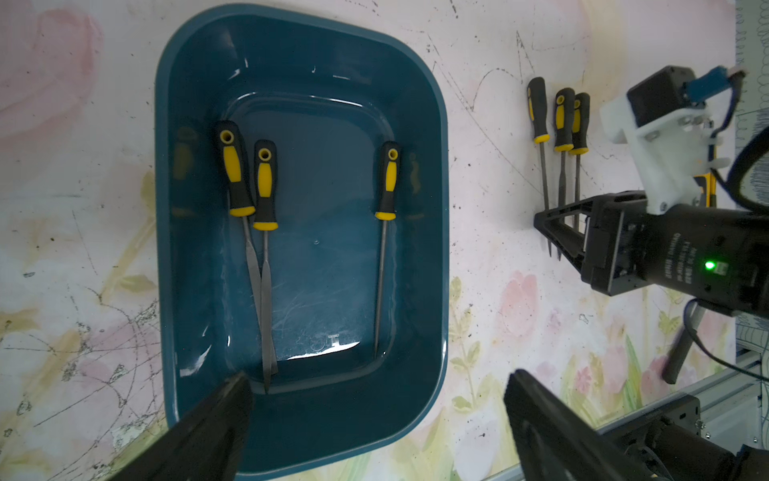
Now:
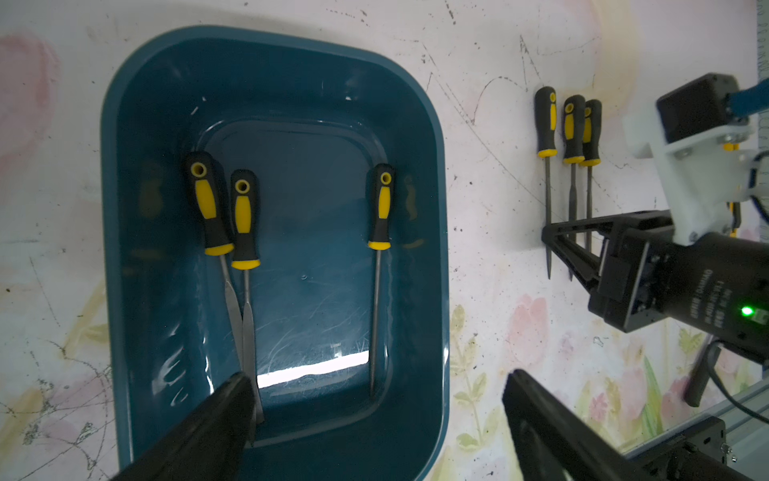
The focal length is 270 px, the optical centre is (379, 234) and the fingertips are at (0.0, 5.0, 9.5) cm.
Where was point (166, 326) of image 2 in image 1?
[196, 280]
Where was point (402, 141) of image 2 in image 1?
[409, 121]
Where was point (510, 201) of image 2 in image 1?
[505, 183]
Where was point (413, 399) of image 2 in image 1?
[413, 360]
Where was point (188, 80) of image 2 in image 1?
[223, 53]
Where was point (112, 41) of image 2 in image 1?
[150, 19]
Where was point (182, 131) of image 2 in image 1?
[211, 102]
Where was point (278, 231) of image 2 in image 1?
[294, 199]
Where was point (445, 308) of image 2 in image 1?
[445, 277]
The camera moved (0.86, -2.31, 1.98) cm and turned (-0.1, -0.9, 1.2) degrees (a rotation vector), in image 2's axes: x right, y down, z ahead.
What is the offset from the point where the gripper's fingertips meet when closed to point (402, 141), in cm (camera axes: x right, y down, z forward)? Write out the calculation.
Same point in image 1: (409, 121)
Lens distortion: small
Corrected for the turn = (409, 121) rotated by (0.1, 0.9, -1.2) degrees = (411, 120)
Parallax in y = 120 - 141 = -21 px
Pixels from centre = 120 - 234 = -114 px
Depth = (focal length · move down - pixels from centre · move ahead) / parallax = (270 · (-2.31) - (-114) · 1.98) / (-21) = (-623.7 - (-225.72)) / (-21) = -397.98 / (-21) = 19.0 cm
Right of the camera ≈ 1.7 cm
Down from the camera ≈ -6.1 cm
Offset = (right, down, depth) - fingertips = (1.7, -6.1, 19.0) - (0.0, 5.0, 9.5) = (1.7, -11.1, 9.5) cm
Between the fingers? no
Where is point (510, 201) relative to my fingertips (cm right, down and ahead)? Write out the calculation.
Same point in image 1: (505, 183)
Lens distortion: small, but non-square pixels can throw off triangulation
Depth ≈ 26.3 cm
Right of the camera ≈ 12.9 cm
Down from the camera ≈ -3.0 cm
Offset = (right, down, depth) - fingertips = (12.9, -3.0, 26.3) - (0.0, 5.0, 9.5) = (12.9, -8.0, 16.8) cm
Between the fingers? no
